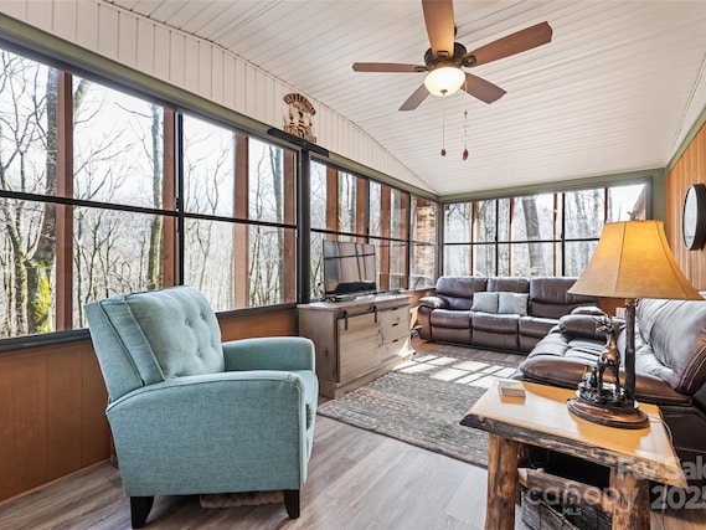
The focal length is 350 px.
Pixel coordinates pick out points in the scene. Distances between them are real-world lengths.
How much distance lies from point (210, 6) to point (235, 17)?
0.18 m

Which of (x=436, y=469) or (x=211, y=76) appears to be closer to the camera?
(x=436, y=469)

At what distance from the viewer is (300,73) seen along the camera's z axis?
3.22 meters

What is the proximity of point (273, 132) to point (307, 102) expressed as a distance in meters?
0.60

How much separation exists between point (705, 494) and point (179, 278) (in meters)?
3.33

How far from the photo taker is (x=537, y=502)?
1.49 metres

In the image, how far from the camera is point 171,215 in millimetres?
2538

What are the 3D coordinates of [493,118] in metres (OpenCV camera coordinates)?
(1.58, -1.66, 3.96)

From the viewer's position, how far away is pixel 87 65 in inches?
81.4

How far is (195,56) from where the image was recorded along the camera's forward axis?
2645 millimetres

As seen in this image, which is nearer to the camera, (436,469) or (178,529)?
(178,529)

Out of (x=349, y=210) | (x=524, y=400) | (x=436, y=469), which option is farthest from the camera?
(x=349, y=210)

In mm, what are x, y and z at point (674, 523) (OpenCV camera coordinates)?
(1488, 1196, 1631)

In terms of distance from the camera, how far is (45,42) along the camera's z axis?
191cm

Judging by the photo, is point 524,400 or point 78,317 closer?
point 524,400

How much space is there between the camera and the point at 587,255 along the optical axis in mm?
5315

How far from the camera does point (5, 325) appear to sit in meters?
1.80

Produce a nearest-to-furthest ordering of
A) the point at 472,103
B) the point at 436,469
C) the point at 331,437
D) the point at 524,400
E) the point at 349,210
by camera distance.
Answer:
the point at 524,400, the point at 436,469, the point at 331,437, the point at 472,103, the point at 349,210

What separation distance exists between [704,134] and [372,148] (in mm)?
3206

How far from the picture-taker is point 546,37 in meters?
2.03

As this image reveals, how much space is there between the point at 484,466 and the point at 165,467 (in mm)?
1697

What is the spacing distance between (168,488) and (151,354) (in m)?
0.60

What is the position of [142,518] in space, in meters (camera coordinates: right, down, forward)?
(-0.96, 1.15, 1.57)
